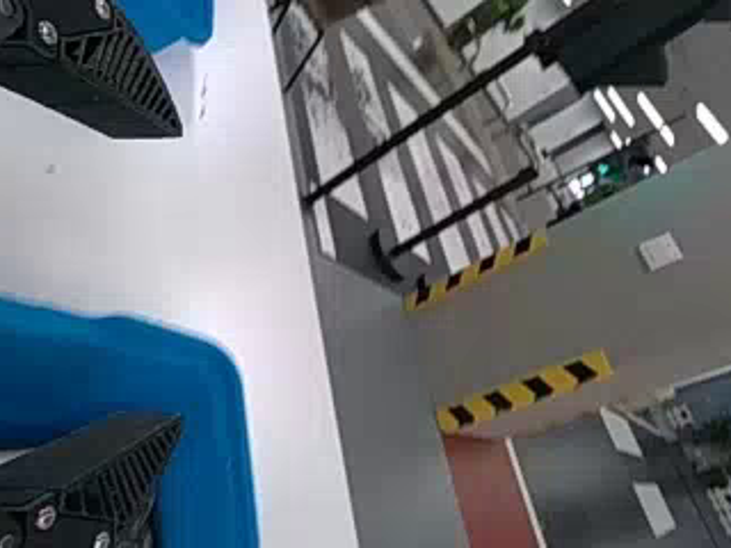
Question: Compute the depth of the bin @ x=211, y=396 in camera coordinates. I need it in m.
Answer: 0.27 m

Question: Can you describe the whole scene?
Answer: Two black gripper fingers reach in from the left, above a white table that holds blue containers. Beyond the table is an indoor area with a grey floor, black stands, a pale wall or pillar and bright ceiling lights. The view is tilted, so the room appears turned on its side.

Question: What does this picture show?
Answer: It shows a robot gripper's black fingers over a white tabletop with blue plastic containers, in a large indoor space.

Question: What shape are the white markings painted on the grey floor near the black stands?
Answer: Long, straight stripes

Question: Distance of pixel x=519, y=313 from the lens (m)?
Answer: 2.27 m

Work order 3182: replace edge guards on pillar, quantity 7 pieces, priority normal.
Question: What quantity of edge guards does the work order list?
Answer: 7 pieces

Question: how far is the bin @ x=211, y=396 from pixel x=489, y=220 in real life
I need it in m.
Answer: 5.93 m

